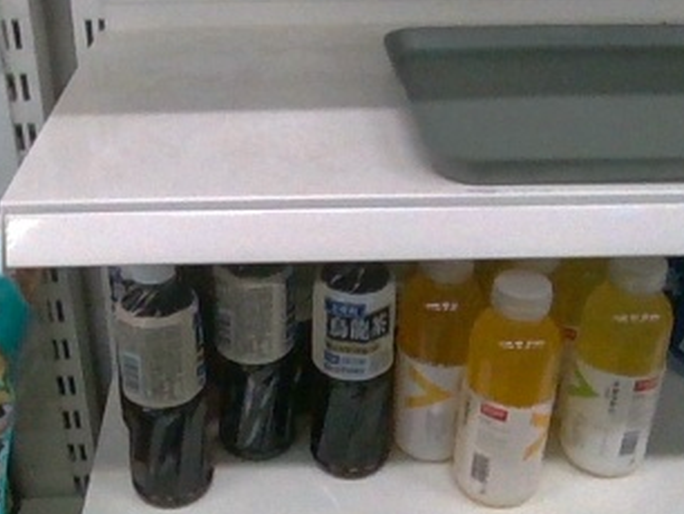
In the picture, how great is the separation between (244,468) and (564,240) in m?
0.357

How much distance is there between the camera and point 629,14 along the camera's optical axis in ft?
2.657

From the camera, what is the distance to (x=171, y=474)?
680 millimetres

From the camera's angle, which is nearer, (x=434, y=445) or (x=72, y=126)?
(x=72, y=126)

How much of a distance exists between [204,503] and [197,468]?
3.1cm

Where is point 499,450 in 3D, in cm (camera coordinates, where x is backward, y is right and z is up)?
(-67.1, 11.3, -14.1)

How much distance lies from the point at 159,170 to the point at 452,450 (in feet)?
1.151

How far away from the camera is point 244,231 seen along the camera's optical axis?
19.02 inches

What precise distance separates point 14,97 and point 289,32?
10.32 inches

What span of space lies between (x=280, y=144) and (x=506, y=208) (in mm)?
147

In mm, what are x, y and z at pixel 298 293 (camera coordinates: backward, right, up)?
(-689, -35, -27)

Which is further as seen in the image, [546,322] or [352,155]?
[546,322]

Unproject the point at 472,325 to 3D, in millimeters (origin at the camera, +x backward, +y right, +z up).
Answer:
(-674, 94, -49)

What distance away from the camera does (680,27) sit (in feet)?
2.371

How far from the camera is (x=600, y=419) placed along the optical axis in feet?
2.319

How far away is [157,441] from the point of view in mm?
662

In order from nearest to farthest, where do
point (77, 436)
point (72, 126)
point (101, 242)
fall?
point (101, 242), point (72, 126), point (77, 436)

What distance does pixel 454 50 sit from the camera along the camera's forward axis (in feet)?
2.311

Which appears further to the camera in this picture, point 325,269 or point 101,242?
point 325,269

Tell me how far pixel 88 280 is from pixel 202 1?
316 mm

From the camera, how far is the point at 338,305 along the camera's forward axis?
0.648 meters

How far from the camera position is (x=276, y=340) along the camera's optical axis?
68.7cm

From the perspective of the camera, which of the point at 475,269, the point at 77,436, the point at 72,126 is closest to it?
the point at 72,126
